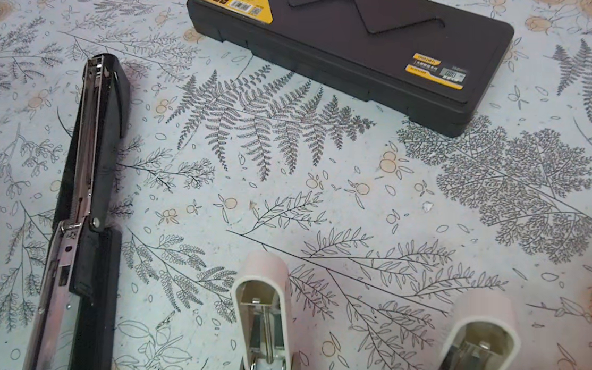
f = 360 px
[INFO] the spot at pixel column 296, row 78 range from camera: 29.3 centimeters
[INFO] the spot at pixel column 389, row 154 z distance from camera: 24.8 centimeters
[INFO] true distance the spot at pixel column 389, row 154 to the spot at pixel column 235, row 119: 11.8 centimeters
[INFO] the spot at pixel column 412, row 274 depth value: 20.4 centimeters
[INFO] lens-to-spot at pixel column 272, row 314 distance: 14.6 centimeters
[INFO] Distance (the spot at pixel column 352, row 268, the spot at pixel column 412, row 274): 3.4 centimeters
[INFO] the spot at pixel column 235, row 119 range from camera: 27.7 centimeters
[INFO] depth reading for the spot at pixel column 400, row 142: 25.2 centimeters
